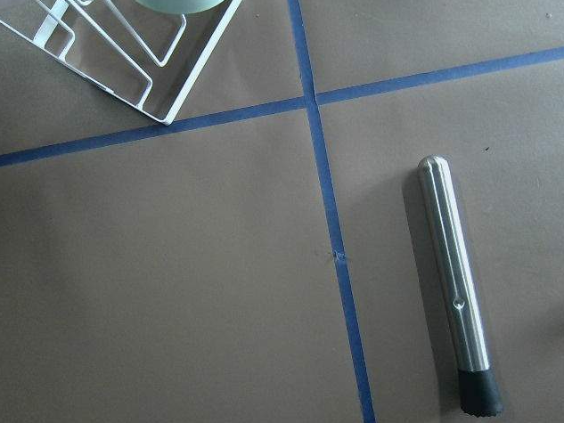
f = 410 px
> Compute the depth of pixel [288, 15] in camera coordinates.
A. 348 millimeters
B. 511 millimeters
A. 348 millimeters
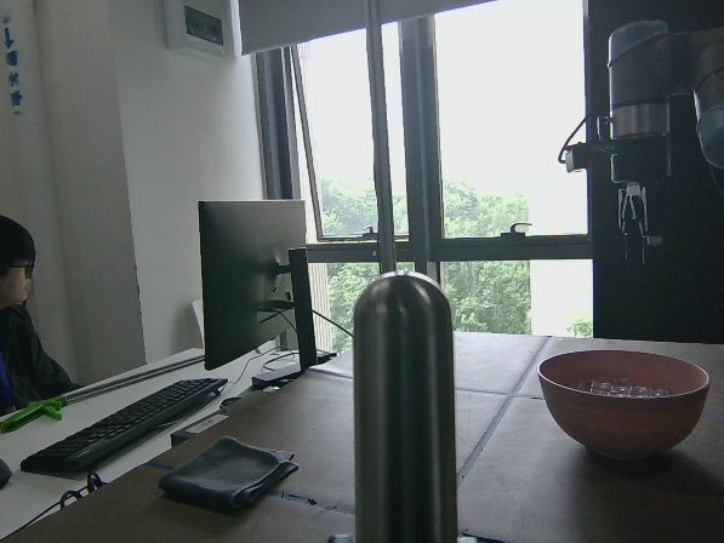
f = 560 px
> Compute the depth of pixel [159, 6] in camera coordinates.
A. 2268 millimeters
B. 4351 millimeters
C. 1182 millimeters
A. 2268 millimeters
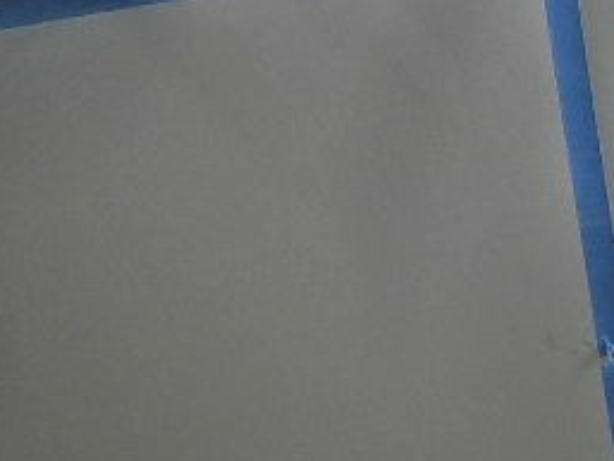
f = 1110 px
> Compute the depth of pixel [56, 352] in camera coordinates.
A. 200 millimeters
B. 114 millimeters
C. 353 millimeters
C. 353 millimeters
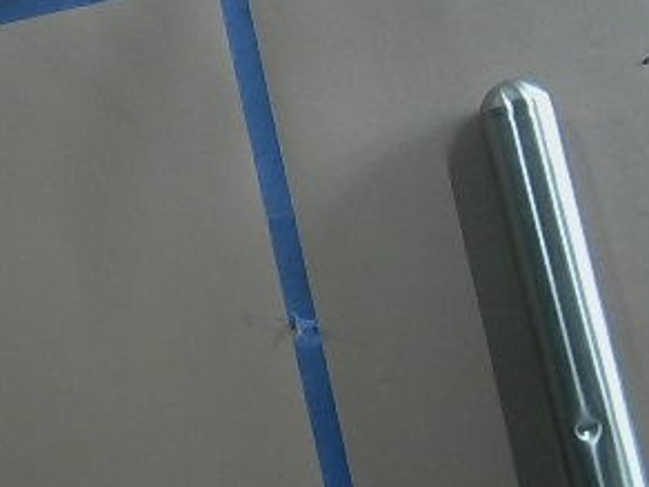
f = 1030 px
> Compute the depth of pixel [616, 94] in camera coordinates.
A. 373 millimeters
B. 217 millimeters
A. 373 millimeters
